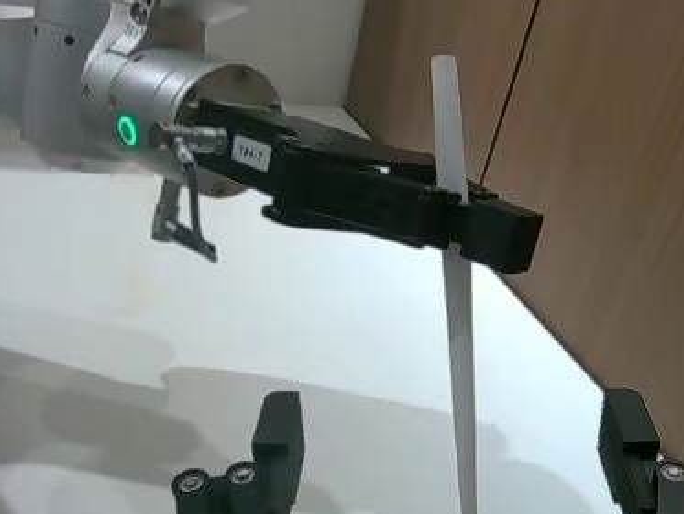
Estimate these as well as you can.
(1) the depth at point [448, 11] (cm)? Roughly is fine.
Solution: 80 cm
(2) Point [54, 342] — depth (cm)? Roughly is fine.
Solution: 53 cm
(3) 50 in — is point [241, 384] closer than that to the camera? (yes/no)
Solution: Yes
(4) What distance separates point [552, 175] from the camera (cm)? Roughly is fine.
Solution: 65 cm
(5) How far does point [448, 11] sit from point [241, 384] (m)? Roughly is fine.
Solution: 0.49 m
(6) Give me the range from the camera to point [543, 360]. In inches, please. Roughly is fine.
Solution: 25 in
